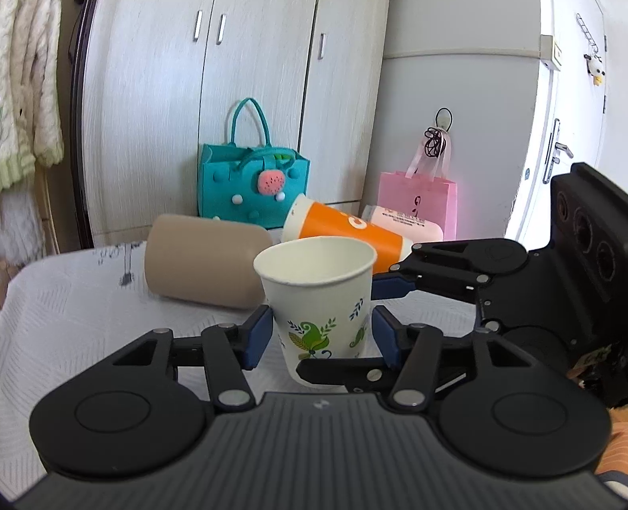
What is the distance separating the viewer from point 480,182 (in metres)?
0.78

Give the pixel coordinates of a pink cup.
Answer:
[404, 227]

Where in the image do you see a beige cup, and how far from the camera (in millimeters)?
[204, 261], 226 millimeters

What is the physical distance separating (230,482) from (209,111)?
2.930ft

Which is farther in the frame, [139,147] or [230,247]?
[139,147]

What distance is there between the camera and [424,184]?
89.4 cm

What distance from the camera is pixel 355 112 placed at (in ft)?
3.42

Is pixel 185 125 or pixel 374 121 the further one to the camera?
pixel 374 121

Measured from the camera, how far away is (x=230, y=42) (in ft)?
2.22

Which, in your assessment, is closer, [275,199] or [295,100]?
[275,199]

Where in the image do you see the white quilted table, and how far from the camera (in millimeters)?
[76,299], 218 millimeters

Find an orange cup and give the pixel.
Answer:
[344, 233]

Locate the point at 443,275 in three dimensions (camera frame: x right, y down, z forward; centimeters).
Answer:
(7.8, 1.3, 16.8)

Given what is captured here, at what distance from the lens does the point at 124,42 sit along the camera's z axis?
51.1cm

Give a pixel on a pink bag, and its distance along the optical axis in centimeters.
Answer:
(418, 199), 93.0 centimeters

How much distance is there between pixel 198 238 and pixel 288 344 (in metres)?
0.13

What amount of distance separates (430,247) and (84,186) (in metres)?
0.86

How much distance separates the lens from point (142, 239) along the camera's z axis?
0.81 m

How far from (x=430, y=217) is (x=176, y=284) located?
820mm

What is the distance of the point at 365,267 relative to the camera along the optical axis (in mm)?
135

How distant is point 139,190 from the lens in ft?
2.42

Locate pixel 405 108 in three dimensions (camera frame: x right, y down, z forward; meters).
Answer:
(0.346, -0.555, 0.996)

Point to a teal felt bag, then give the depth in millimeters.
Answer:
(254,187), 743 millimeters
